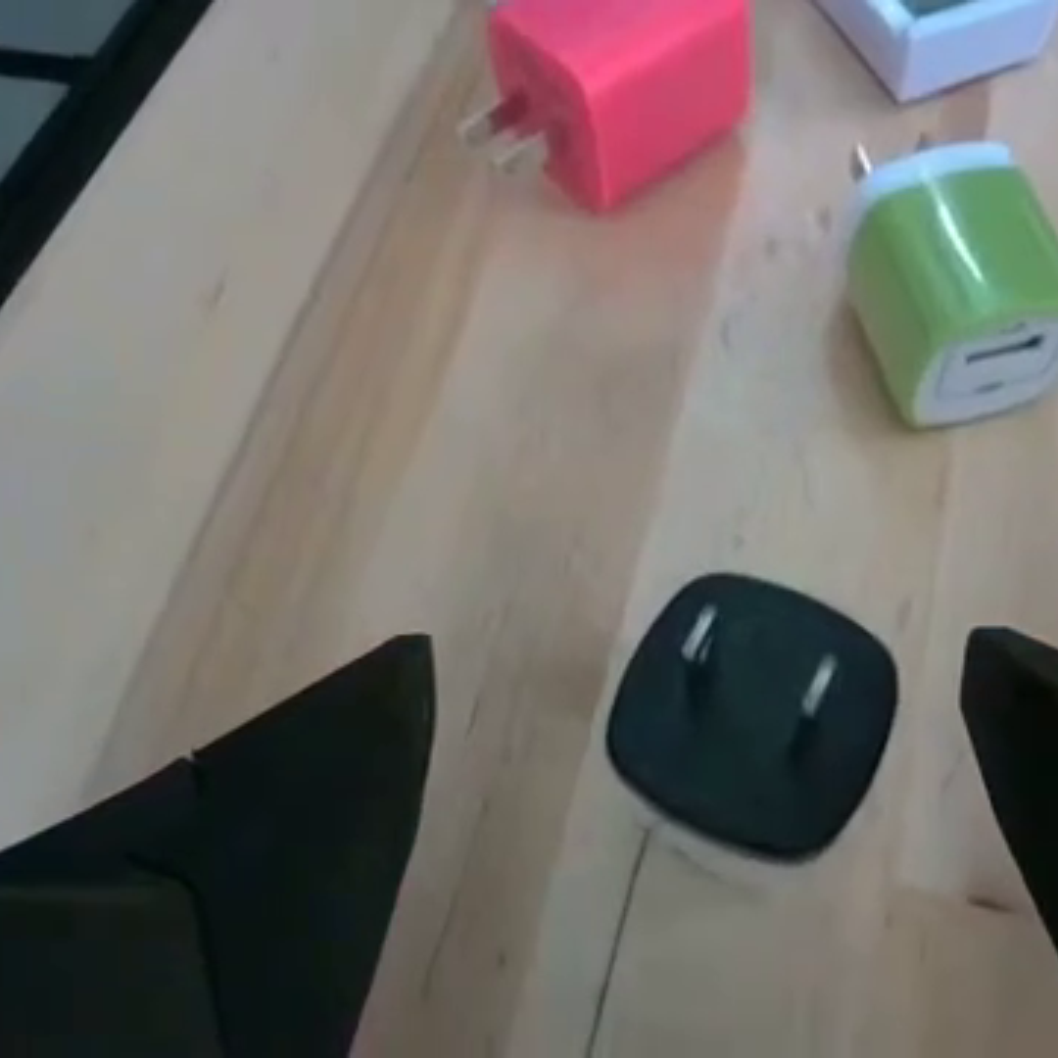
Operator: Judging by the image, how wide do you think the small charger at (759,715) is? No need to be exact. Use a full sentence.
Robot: From the image, the width of the small charger at (759,715) is estimated at 3 cm.
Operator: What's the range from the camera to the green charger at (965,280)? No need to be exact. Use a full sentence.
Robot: The distance between the camera and the green charger at (965,280) comes out to 14 cm.
